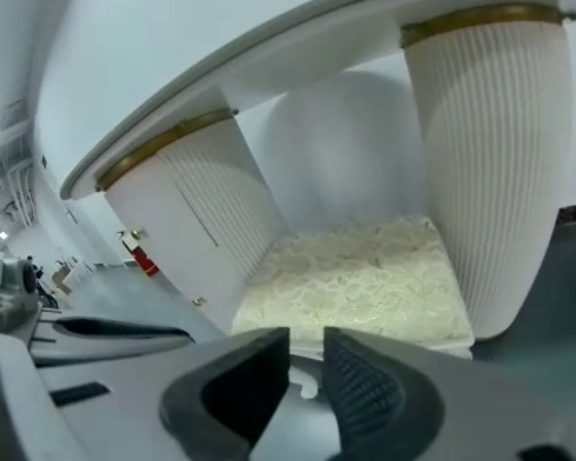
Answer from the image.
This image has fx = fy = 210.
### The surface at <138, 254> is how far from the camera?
Depth: 159.0 centimeters.

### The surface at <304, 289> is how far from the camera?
Depth: 31.1 centimeters.

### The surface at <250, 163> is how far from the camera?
Depth: 49.4 centimeters.

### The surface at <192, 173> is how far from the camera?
Depth: 37.7 centimeters.

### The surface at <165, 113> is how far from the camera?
Depth: 23.2 centimeters.

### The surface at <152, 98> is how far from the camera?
Depth: 20.7 centimeters.

